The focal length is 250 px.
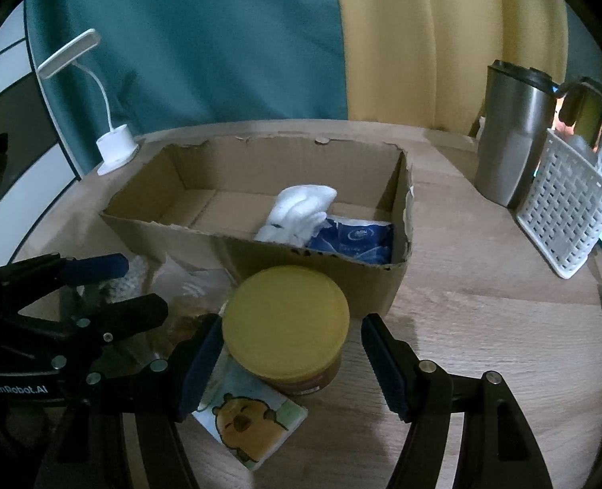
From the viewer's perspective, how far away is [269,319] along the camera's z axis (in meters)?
0.103

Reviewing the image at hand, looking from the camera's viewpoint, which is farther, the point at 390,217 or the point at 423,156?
the point at 423,156

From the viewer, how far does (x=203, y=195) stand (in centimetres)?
27.4

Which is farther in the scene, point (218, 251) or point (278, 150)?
point (278, 150)

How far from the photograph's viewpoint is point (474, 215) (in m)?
0.217

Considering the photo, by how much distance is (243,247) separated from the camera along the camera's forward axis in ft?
0.424

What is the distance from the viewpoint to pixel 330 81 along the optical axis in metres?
0.368

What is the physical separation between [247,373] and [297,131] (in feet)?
1.272

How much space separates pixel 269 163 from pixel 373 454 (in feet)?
0.818

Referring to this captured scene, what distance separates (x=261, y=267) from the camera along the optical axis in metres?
0.143

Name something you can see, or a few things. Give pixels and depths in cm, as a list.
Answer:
- yellow-lidded jar (286, 328): 9.9 cm
- open cardboard box (200, 238): 13.6 cm
- capybara tissue pack (252, 425): 9.8 cm

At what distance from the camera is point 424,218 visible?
0.221 m

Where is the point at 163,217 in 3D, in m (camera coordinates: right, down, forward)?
(-0.162, -0.032, 0.257)

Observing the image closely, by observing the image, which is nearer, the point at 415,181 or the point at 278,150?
the point at 278,150

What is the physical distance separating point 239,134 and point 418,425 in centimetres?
47.3

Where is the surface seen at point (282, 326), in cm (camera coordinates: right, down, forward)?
(-0.8, 3.5, 10.0)

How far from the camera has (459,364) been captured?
0.411 feet

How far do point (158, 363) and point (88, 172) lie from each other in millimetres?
696
